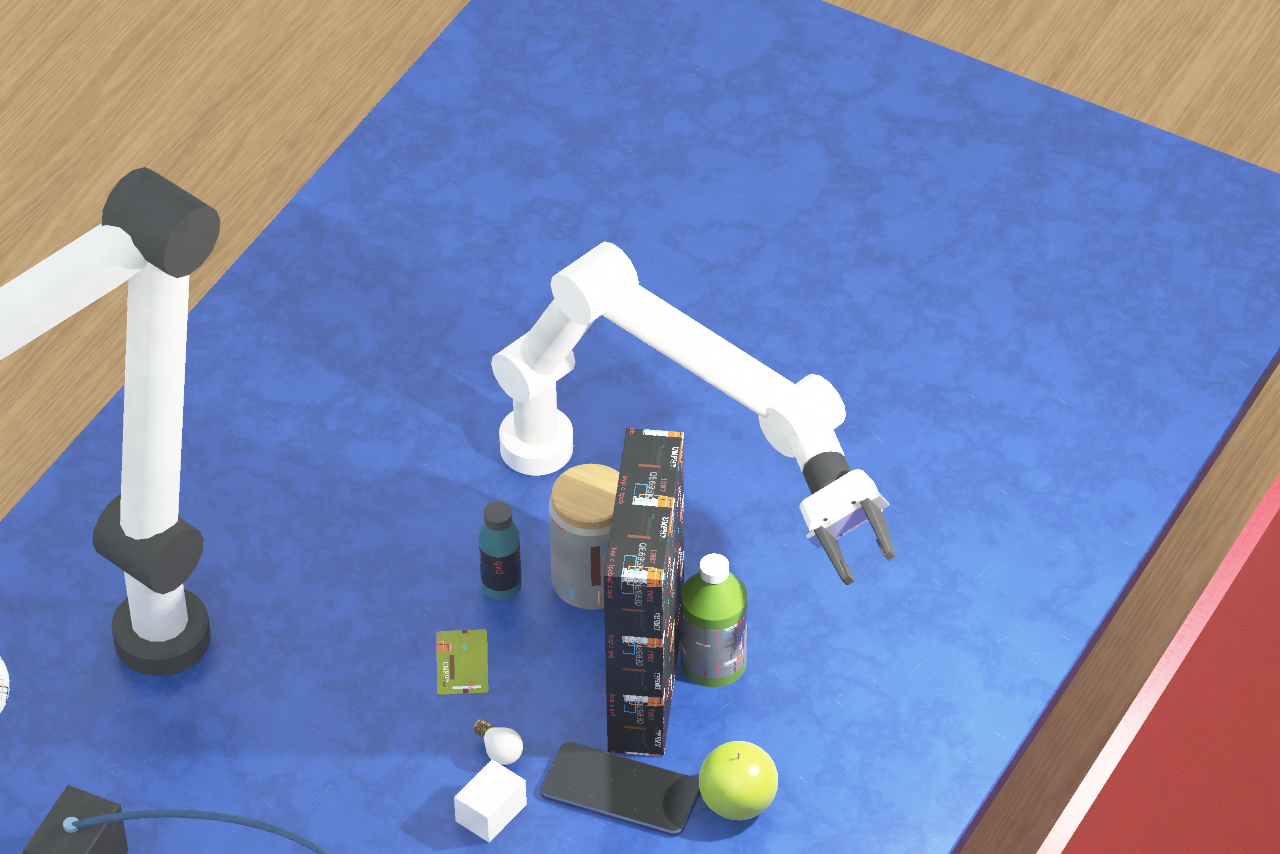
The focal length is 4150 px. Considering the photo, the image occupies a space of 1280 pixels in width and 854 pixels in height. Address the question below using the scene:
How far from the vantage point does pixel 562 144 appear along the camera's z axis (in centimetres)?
493.1

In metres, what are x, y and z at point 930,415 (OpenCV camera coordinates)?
(0.324, -0.013, 4.635)

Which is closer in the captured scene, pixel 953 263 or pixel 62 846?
pixel 62 846

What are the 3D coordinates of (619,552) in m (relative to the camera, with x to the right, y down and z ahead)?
(-0.020, 0.125, 4.128)

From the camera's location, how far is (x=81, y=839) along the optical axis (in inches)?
163.35

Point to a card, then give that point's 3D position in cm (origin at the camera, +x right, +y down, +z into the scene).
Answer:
(462, 662), at (-18.8, 25.0, 440.2)

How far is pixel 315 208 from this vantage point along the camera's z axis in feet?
15.954

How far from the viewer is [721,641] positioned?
14.180ft

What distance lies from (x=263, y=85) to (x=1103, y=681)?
159.6 cm

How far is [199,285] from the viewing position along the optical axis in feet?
18.966

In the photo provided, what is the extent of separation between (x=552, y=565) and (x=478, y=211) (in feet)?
1.925

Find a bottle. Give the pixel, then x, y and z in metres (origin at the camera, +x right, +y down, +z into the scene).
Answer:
(499, 552), at (-0.149, 0.133, 4.402)

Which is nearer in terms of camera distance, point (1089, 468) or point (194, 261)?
point (194, 261)

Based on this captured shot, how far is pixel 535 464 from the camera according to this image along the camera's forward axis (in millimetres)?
4561

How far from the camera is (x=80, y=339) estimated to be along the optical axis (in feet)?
18.745

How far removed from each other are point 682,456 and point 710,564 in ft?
0.396

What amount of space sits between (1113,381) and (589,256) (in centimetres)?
70.6

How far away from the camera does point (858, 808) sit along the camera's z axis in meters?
4.270
